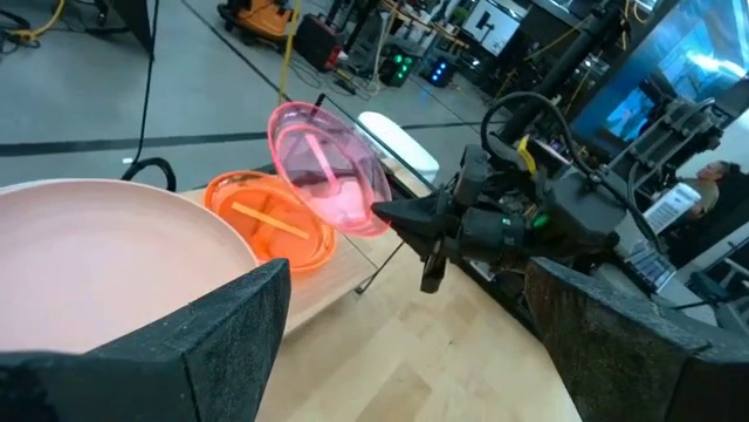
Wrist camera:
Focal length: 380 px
Operator: To push the pale pink plate at pixel [107, 264] off the farther of the photo's left and right edges, which side of it do I poke, left or right?
Robot: left
Operator: If we cropped this photo down to only its right half, would the part of the pale pink plate at pixel [107, 264] still be in it?
Robot: no
